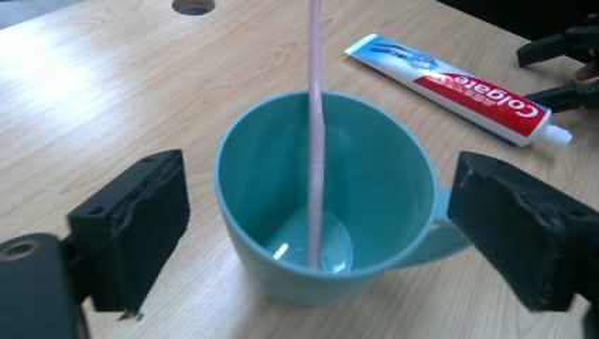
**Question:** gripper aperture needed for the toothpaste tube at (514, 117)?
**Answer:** Around 3.4 centimeters.

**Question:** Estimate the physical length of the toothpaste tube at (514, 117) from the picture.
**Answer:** Around 21.3 centimeters.

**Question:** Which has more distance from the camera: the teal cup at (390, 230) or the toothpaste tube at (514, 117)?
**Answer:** The toothpaste tube.

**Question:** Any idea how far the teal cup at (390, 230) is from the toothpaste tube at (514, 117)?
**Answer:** Around 18.6 centimeters.

